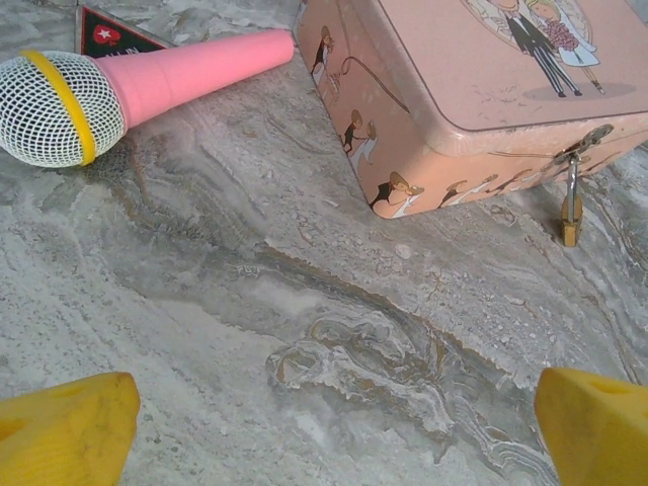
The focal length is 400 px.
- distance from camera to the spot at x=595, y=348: 10.5in
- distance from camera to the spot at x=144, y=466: 6.3in
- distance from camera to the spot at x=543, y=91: 8.5in
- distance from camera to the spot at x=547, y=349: 10.0in
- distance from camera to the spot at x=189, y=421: 6.8in
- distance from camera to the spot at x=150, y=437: 6.5in
